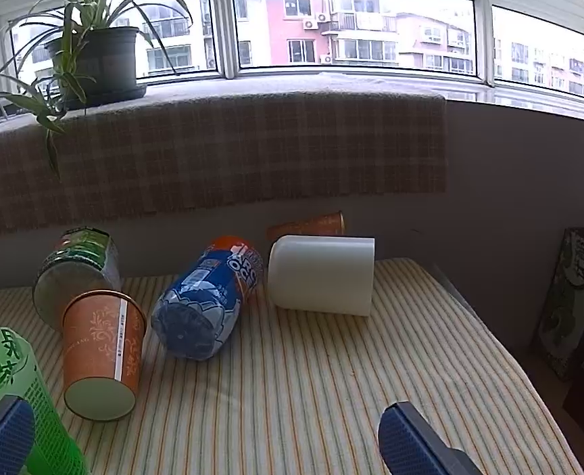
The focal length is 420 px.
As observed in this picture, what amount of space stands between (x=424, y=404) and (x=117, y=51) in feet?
1.94

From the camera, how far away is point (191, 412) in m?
0.28

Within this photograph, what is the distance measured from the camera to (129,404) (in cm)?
25.8

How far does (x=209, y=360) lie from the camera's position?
0.33m

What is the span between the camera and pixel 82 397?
0.793 ft

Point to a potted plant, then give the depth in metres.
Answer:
(98, 65), 0.522 metres

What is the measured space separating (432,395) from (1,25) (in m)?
1.40

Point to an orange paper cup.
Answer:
(101,351)

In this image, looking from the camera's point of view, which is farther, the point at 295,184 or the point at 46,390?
the point at 295,184

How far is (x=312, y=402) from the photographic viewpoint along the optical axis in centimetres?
29.0

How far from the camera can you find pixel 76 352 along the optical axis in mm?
253

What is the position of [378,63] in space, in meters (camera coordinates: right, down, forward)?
(0.308, -0.574, 1.290)

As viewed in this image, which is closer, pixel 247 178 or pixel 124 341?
pixel 124 341

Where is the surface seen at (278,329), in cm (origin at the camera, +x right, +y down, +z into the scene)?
(-1.1, 8.4, 37.6)

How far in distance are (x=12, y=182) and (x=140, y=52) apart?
30.7 centimetres

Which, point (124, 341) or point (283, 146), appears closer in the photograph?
point (124, 341)

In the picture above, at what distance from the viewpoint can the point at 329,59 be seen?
1254 millimetres

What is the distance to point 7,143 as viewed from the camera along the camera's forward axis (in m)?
0.41

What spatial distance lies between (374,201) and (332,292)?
20.3cm
